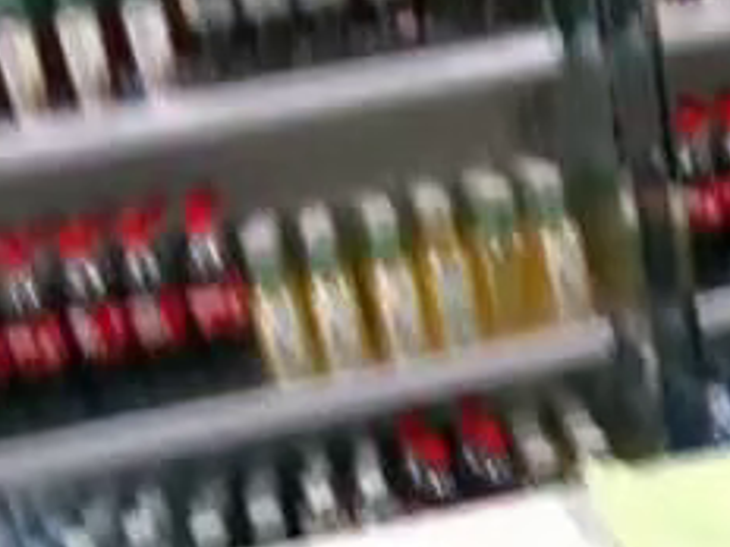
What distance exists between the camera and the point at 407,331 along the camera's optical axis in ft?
3.937

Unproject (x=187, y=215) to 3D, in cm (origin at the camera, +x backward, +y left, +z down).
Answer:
(-122.0, 19.4, -6.1)

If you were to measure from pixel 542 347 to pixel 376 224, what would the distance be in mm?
239

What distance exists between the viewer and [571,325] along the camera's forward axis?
3.939 ft

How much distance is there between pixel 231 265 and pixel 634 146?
1.537ft

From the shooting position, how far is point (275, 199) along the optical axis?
1.298m

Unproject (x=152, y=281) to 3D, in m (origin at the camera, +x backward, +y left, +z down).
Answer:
(-1.155, 0.221, 0.012)

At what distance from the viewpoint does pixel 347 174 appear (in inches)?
51.55

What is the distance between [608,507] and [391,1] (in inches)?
33.09

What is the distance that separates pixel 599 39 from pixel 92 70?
1.792 ft

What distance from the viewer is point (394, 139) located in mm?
1312

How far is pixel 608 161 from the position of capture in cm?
118.0

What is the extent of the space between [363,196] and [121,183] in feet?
0.923

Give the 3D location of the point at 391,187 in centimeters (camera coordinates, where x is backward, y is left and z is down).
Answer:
(-131.1, -3.8, -10.4)

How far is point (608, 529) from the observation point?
1.556ft

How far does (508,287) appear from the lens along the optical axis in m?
1.214

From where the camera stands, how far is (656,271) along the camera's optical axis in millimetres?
1171
